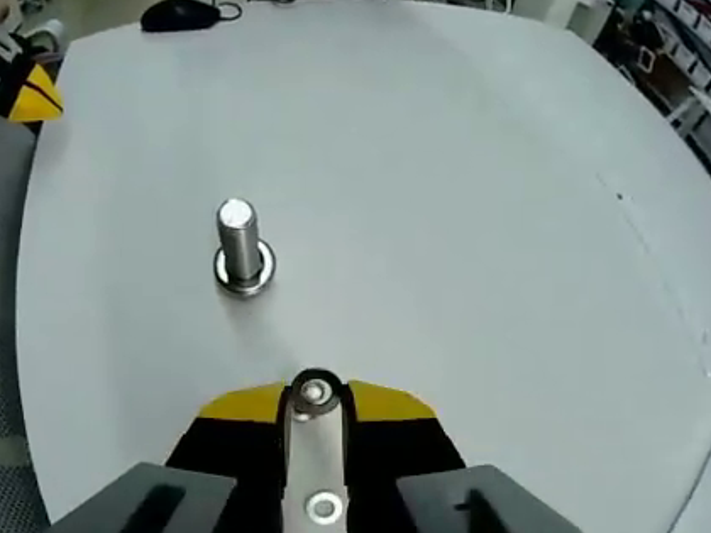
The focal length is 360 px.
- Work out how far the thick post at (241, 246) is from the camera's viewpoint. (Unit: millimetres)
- Close to 164 millimetres.
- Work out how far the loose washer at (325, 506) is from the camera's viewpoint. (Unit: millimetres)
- Close to 157 millimetres.
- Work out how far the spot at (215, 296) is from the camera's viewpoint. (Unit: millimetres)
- Close to 200 millimetres.
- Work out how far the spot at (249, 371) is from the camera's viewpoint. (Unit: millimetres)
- Close to 184 millimetres.
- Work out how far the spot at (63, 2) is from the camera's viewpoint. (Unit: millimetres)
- Close to 1868 millimetres.
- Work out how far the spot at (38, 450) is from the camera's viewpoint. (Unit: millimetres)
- Close to 125 millimetres.
